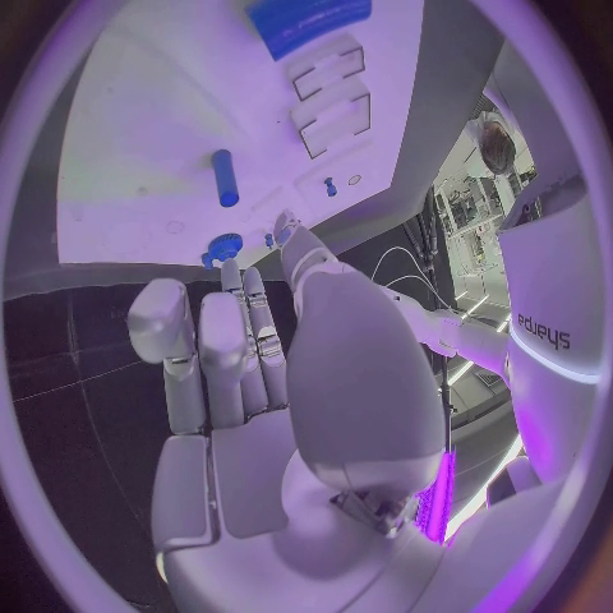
### Any idea how far the spot at (212, 203) is from the spot at (310, 165), in centimeters?
12.6 cm.

### How much is the distance from the spot at (302, 161) to the spot at (342, 211), in centimeters?
19.2 cm.

### Which one is more distant from the lens: the spot at (342, 211) or the spot at (302, 161)?
The spot at (342, 211).

### What's the z-distance of the spot at (327, 187) from the camera, in centimeters?
23.4 cm.

### What distance is there between the spot at (372, 160) and the spot at (327, 187), in centimeters?
7.6 cm.

### distance camera the spot at (212, 203)
Use centimeters.
18.0 cm.

### the spot at (261, 129) further from lens than the spot at (310, 165)
Return a boolean.
False

